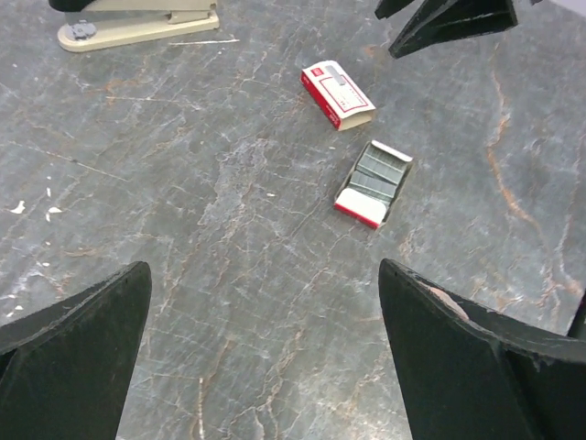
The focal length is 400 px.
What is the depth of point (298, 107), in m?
0.357
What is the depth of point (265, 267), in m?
0.277
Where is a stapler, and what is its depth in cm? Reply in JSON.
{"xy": [109, 23], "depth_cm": 37.9}
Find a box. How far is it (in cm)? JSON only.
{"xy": [343, 103], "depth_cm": 33.9}
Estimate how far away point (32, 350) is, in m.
0.074
